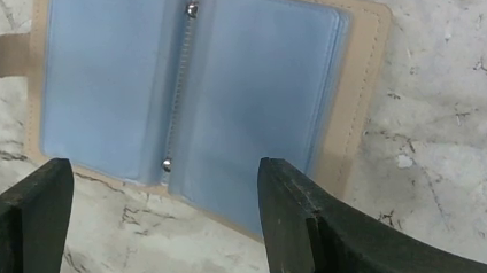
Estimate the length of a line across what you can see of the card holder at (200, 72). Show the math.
Real size ≈ 16.8 cm
Opposite edges: (3, 35), (361, 132)
Size in the image = √((361 − 3)² + (132 − 35)²) = 371 px
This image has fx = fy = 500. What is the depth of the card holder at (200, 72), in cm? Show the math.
Distance = focal length × real size ÷ size in the image = 500 × 16.8 ÷ 371 = 22.6 cm
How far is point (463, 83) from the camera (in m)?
0.187
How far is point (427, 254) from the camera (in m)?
0.077
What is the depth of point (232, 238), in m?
0.233
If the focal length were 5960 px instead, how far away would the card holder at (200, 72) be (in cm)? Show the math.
Distance = focal length × real size ÷ size in the image = 5960 × 16.8 ÷ 371 = 269.9 cm
